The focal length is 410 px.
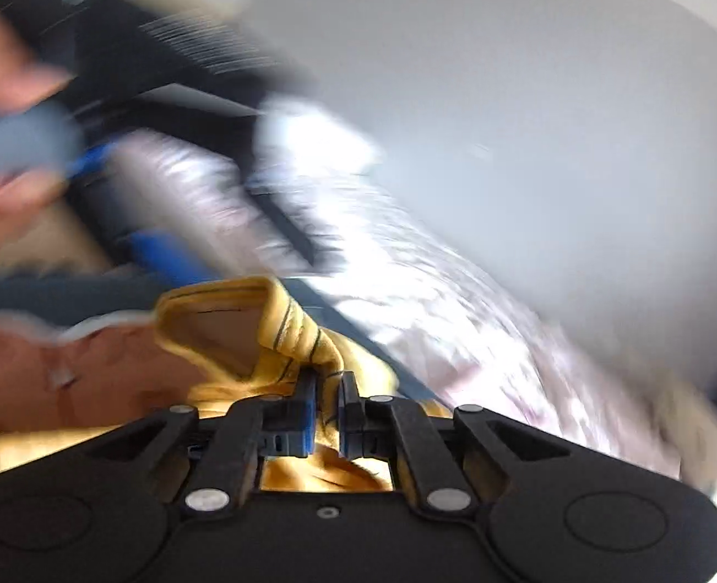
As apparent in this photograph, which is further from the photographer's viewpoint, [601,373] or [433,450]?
[601,373]

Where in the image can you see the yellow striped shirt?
(292,330)

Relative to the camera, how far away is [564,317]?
73.10 inches

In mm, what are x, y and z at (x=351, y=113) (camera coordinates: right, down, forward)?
(-29, -1114, 2389)

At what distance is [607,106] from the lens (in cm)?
167.0

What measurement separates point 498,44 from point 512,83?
10.78 inches

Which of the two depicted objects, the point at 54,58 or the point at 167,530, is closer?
the point at 167,530

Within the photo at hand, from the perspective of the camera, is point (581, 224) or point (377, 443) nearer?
point (377, 443)

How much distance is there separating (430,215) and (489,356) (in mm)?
1445

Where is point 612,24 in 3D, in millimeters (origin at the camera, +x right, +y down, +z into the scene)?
(1474, -1463, 1581)

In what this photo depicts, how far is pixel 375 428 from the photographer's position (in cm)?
9.6

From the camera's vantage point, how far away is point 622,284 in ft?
5.561

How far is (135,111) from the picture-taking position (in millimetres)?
108

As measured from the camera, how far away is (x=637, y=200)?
1636mm

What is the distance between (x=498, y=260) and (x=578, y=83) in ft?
3.548

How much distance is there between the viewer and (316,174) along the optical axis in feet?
5.544

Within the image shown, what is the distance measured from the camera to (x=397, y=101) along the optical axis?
7.367 ft

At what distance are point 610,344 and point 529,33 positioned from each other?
173.0 centimetres
